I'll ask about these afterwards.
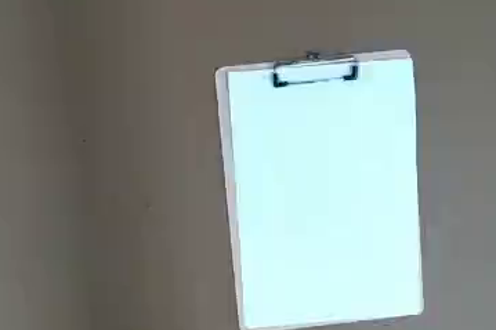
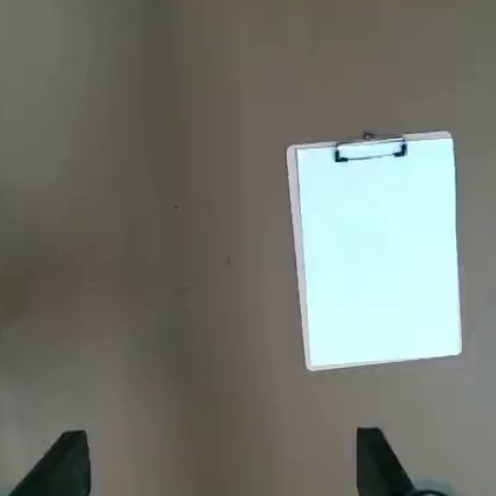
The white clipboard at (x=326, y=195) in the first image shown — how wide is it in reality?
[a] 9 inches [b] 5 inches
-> [a] 9 inches
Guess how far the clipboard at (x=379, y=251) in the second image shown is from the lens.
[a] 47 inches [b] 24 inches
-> [b] 24 inches
